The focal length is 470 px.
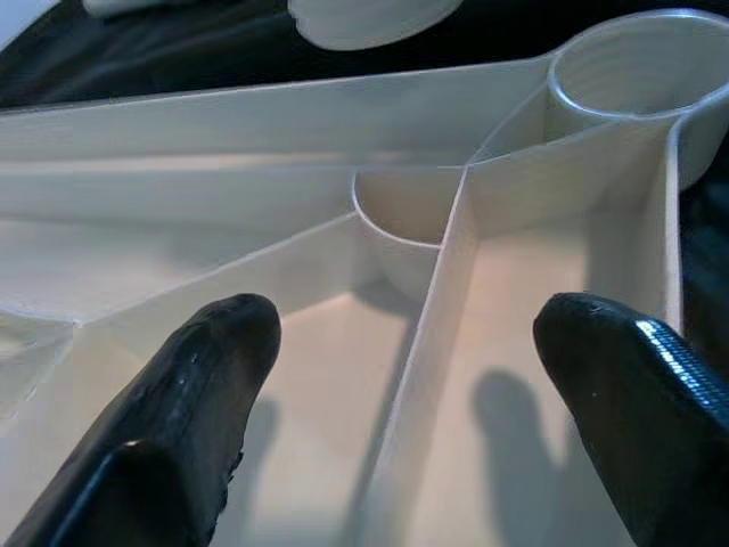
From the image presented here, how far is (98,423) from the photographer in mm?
61

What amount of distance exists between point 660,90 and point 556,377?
0.12 meters

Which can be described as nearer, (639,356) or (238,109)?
(639,356)

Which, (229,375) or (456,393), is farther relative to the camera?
(456,393)

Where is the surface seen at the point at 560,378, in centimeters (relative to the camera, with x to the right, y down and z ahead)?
(3.6, 2.0, 8.9)

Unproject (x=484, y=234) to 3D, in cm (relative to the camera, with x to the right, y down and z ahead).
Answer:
(3.7, -1.3, 15.1)

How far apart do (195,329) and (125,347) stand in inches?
4.00

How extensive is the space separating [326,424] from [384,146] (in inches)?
4.32

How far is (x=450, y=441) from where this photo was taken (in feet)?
0.39

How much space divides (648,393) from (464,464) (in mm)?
57

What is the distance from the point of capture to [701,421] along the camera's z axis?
5.9cm

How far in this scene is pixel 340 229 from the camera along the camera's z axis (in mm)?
151

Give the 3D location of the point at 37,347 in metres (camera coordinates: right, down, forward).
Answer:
(-0.128, 0.028, 0.175)

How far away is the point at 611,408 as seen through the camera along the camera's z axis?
0.08 m

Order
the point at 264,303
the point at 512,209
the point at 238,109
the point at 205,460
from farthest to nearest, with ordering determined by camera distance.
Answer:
1. the point at 238,109
2. the point at 512,209
3. the point at 264,303
4. the point at 205,460

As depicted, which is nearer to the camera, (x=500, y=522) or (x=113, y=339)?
(x=500, y=522)

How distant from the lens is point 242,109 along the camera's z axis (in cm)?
20.9

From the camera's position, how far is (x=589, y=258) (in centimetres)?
13.6

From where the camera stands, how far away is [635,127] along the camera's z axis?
12.5 centimetres

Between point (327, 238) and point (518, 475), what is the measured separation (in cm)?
8.9

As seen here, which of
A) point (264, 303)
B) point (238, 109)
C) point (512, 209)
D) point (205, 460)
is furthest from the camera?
point (238, 109)

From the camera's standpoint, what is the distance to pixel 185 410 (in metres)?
0.06
